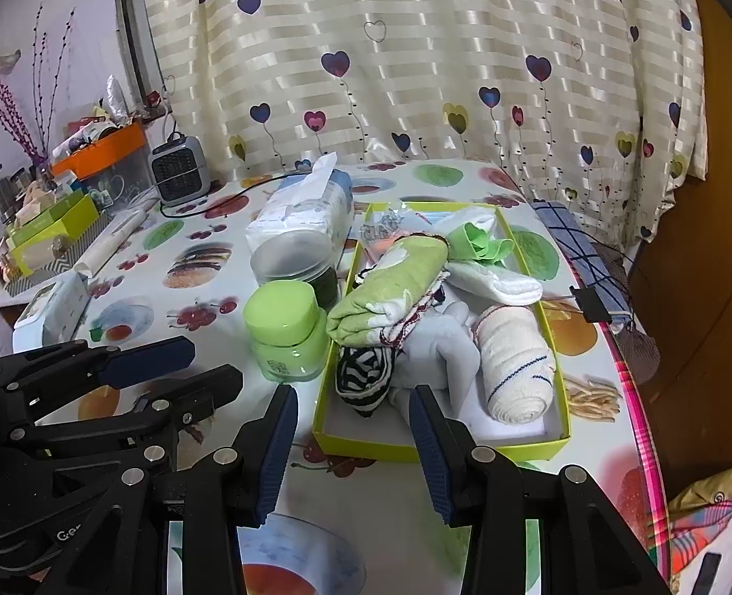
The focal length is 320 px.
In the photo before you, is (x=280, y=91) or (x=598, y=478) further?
(x=280, y=91)

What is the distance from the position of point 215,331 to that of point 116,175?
72.4 cm

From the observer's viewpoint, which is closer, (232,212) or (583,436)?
(583,436)

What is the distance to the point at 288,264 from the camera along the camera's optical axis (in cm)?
24.2

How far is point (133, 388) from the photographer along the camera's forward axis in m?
0.232

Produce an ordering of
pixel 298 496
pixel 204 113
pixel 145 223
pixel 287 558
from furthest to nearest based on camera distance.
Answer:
pixel 204 113 > pixel 145 223 > pixel 298 496 > pixel 287 558

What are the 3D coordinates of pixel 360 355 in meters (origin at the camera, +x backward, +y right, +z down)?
(-0.196, -0.003, 0.036)

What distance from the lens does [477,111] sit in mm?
581

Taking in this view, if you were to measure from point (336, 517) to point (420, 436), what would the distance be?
10.3 cm

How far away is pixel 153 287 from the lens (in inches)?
13.69

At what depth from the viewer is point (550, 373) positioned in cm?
16.8

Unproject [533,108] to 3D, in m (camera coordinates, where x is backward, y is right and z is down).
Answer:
(-0.577, 0.393, -0.440)

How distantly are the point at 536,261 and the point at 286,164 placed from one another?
57.9 centimetres

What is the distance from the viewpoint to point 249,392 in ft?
0.743

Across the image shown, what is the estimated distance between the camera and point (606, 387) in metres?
0.191

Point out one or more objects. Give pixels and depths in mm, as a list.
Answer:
- yellow-green box (370, 447): 164 mm
- white sock (496, 284): 194 mm
- binder clip (598, 302): 259 mm
- green jar (287, 331): 195 mm
- green rolled towel (383, 288): 192 mm
- black-and-white striped sock (363, 375): 188 mm

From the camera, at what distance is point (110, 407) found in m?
0.215

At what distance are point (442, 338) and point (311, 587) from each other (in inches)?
6.53
